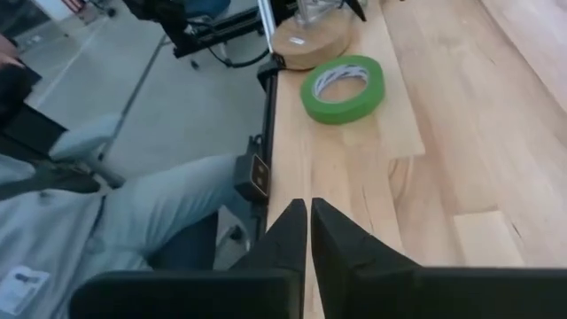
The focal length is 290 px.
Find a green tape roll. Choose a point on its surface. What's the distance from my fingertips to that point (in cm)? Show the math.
Where the fingertips would meet: at (309, 210), depth ≈ 10.9 cm
Green tape roll: at (330, 112), depth ≈ 39.4 cm
Forward = object depth - fingertip depth = 39.4 - 10.9 = 28.5 cm
Right of the fingertips ≈ 5.6 cm
Down from the fingertips ≈ -8.6 cm
Total distance = √(forward² + right² + down²) = √(28.5² + 5.6² + (-8.6)²) = 30.3 cm
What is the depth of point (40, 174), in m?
0.71
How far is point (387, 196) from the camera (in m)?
0.32
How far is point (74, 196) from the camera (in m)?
0.69
